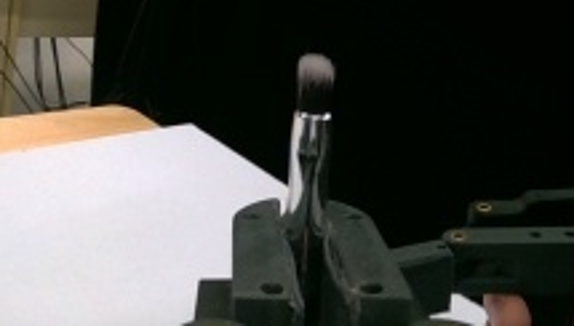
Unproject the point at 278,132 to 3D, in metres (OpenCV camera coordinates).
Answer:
(-0.022, -0.068, 1.350)

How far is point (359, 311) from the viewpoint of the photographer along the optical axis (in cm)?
7.8

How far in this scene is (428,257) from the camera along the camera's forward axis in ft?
0.601

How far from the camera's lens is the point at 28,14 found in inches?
62.09

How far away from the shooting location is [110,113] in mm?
636

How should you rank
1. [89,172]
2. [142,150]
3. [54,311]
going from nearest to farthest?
[54,311]
[89,172]
[142,150]

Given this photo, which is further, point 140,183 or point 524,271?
point 140,183

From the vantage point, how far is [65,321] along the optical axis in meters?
0.313

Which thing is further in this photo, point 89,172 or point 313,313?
point 89,172

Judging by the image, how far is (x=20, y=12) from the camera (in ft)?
5.072

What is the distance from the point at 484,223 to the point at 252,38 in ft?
3.965

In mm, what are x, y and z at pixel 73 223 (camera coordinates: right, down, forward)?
(-152, 43, 398)

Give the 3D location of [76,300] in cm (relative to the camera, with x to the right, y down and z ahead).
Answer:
(-12.6, 8.2, 33.0)

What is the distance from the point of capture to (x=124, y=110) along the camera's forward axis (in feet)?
2.157

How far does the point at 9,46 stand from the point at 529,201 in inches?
63.75

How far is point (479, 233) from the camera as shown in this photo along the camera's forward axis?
19.3 cm

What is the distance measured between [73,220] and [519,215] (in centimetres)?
30.7

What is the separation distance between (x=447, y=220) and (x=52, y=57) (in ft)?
4.397

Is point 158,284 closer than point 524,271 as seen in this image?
No

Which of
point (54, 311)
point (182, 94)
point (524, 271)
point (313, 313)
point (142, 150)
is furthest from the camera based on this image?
point (182, 94)

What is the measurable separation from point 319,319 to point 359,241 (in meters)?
0.014

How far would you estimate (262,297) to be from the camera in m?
0.077

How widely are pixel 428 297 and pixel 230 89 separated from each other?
1274mm
